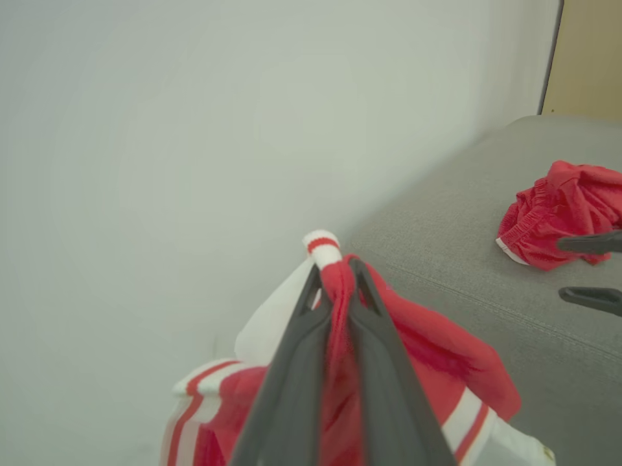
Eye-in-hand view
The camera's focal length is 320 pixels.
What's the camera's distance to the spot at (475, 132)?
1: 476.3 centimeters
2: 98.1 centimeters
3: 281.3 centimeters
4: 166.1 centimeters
2
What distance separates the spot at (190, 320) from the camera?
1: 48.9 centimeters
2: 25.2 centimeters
1
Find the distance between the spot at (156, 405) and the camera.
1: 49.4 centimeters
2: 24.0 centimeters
1
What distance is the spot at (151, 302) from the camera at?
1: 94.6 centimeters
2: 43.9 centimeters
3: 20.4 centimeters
2
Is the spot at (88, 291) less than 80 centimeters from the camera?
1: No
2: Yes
2
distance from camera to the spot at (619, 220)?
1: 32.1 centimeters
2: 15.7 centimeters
1
